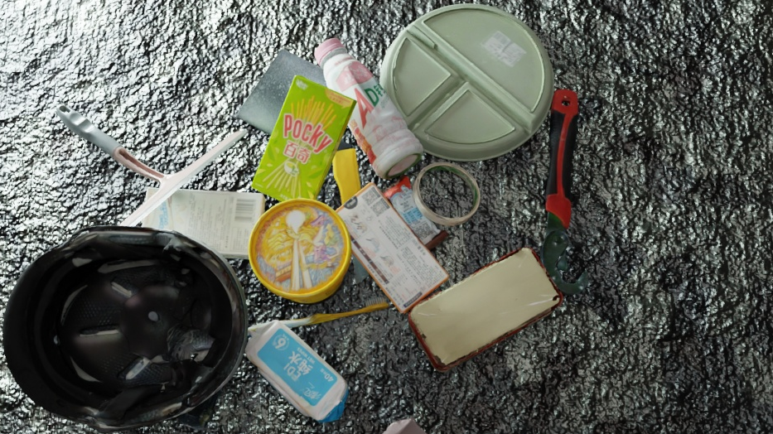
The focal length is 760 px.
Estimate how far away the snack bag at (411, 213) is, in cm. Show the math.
Edge pixels: (393, 184), (440, 243)
True size: about 9.5 cm
Size in pixels = sqrt((440 - 393)^2 + (243 - 184)^2) = 75 px
Depth = focal length * true size / size in pixels = 760 * 9.5 / 75 = 96.3 cm
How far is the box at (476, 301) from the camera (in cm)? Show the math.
Edge pixels: (420, 343), (547, 273)
True size: about 17.2 cm
Size in pixels = sqrt((547 - 420)^2 + (343 - 273)^2) = 145 px
Depth = focal length * true size / size in pixels = 760 * 17.2 / 145 = 90.2 cm
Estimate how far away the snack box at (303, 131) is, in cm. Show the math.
Edge pixels: (325, 87), (279, 201)
True size: about 15.7 cm
Size in pixels = sqrt((325 - 279)^2 + (201 - 87)^2) = 123 px
Depth = focal length * true size / size in pixels = 760 * 15.7 / 123 = 97.0 cm
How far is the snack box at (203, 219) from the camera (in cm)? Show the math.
Edge pixels: (143, 220), (247, 256)
True size: about 14.5 cm
Size in pixels = sqrt((247 - 143)^2 + (256 - 220)^2) = 110 px
Depth = focal length * true size / size in pixels = 760 * 14.5 / 110 = 100.2 cm
